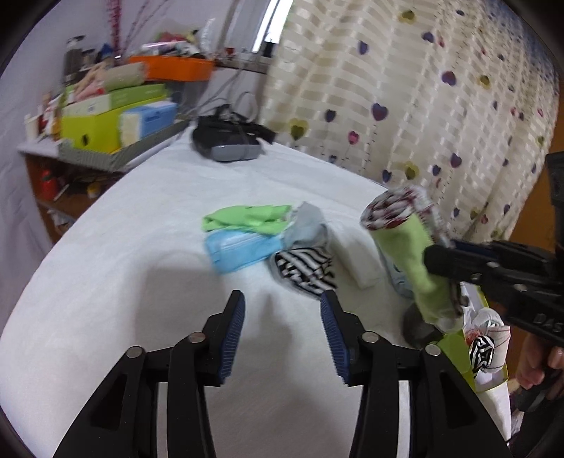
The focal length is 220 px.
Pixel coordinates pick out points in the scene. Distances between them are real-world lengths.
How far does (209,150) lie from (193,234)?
19.8 cm

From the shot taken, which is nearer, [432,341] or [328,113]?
[432,341]

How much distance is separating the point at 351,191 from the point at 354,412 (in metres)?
0.43

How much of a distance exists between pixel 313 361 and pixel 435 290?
0.12 m

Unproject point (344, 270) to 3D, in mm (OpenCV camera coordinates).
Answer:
(82, 40, 271)

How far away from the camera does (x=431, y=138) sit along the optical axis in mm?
598

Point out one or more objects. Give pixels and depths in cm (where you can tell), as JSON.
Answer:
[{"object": "heart-patterned curtain", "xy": [423, 87], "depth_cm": 46.7}, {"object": "grey cloth", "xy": [306, 226], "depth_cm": 24.5}, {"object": "green cloth", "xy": [246, 217], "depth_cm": 22.3}, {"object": "dark headset", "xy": [225, 139], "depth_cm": 36.0}, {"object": "cluttered shelf", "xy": [105, 117]}, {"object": "light blue pouch", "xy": [240, 248], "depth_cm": 21.1}]

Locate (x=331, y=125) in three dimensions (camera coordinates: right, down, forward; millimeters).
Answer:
(158, -363, 616)

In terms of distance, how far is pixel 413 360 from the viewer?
64 mm

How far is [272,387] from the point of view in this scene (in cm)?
14.6

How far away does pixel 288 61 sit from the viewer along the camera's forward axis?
43.9cm

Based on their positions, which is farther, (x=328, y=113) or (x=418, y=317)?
(x=328, y=113)

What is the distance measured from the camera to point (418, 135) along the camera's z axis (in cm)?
61.5

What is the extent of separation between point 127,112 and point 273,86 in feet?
1.26

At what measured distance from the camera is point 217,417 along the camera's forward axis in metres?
0.12

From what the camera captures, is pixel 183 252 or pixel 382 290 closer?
pixel 183 252

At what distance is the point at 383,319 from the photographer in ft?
0.75

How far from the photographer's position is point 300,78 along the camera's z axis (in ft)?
1.65
